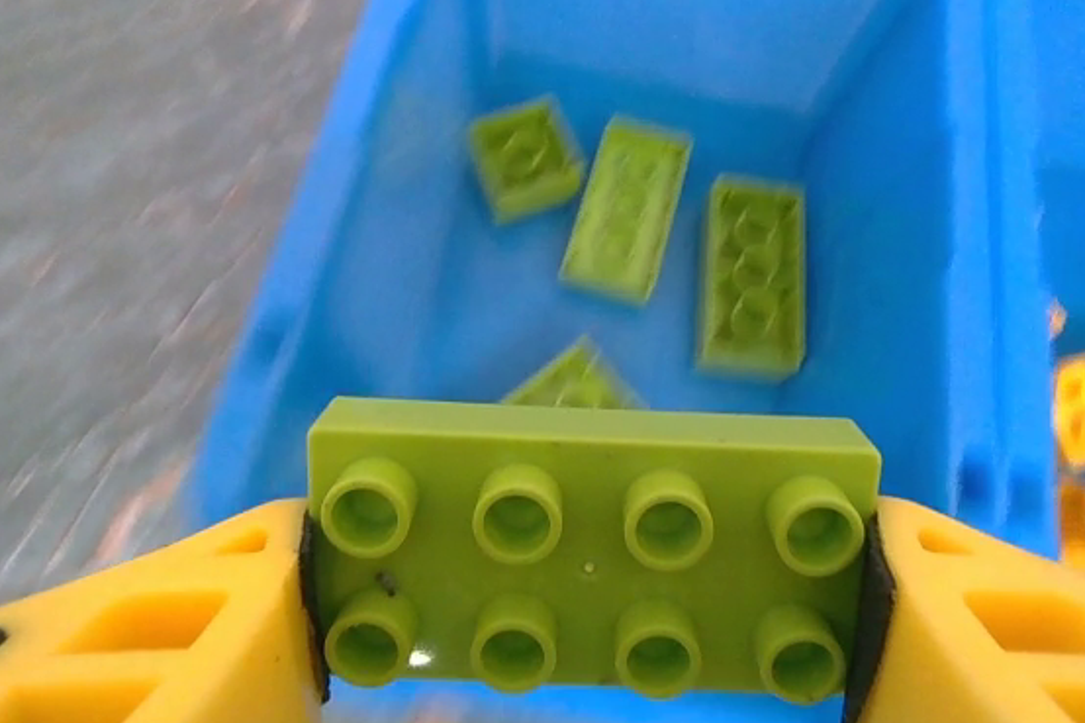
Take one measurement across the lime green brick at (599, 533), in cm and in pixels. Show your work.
Physical span ~ 3.2 cm
Opposite edges: (592, 684), (605, 408)
Span in the image = sqrt((605 - 592)**2 + (684 - 408)**2) = 276 px
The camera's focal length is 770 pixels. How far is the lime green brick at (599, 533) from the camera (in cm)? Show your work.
Distance = focal length * physical span / span in the image = 770 * 3.2 / 276 = 8.9 cm
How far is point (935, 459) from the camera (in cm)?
15.8
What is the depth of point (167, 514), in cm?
24.0
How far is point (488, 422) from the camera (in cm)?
8.4
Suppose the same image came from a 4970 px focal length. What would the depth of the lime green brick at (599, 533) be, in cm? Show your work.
Distance = focal length * physical span / span in the image = 4970 * 3.2 / 276 = 57.6 cm
